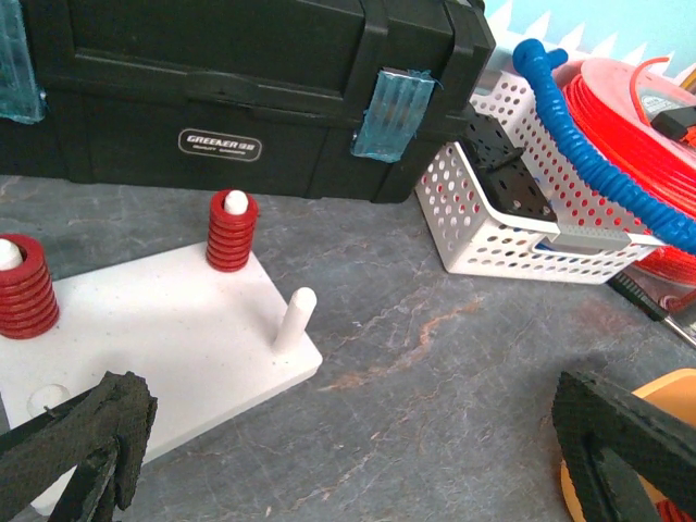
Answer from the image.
the surface at [593, 382] ↔ the surface at [380, 156] distance: 28.7 centimetres
the surface at [380, 156] depth (from camera): 34.8 centimetres
the surface at [583, 199] distance from lens: 46.1 centimetres
